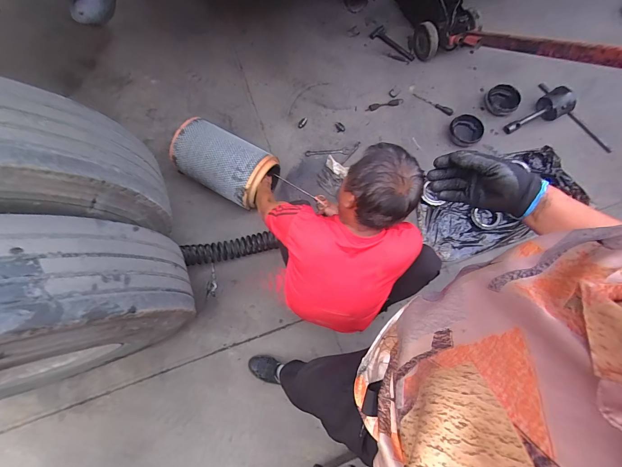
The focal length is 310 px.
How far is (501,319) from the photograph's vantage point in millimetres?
222

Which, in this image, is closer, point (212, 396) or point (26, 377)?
point (26, 377)

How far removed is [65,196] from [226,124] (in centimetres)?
99.9

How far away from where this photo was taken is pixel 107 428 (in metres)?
1.318

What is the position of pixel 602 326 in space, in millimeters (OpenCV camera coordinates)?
(150, 48, 160)

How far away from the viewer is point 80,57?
1.741 meters

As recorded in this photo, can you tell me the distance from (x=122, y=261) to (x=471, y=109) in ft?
5.695

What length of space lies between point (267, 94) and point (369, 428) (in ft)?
5.525

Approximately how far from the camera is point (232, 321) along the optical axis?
1.424 m

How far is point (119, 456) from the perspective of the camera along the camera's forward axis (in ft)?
4.255

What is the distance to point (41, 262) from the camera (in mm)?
612

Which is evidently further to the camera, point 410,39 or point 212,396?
point 410,39

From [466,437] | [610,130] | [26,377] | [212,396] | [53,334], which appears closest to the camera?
[466,437]

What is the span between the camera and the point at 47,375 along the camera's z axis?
1.140m

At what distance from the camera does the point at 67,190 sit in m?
0.770

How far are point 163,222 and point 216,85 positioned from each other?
0.945 m

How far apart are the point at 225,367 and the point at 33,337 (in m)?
0.883

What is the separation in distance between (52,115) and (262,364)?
108.4cm

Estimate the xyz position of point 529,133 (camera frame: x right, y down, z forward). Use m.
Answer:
(1.104, -0.506, 1.571)

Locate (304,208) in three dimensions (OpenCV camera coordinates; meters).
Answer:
(-0.021, -0.075, 0.929)

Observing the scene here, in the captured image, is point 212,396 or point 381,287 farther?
point 212,396

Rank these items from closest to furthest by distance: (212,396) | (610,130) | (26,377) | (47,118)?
(47,118) → (26,377) → (212,396) → (610,130)

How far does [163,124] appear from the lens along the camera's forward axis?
67.52 inches
